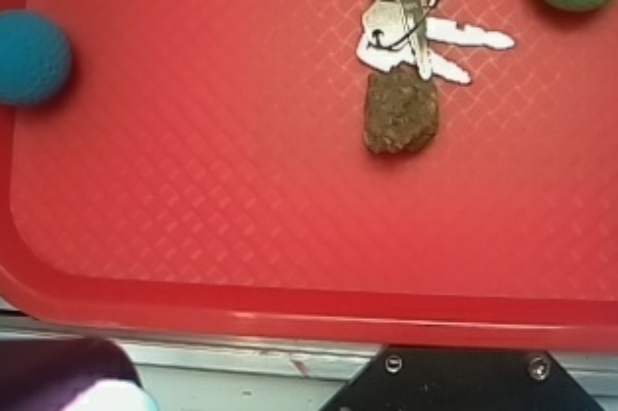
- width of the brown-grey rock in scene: 33 mm
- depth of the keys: 301 mm
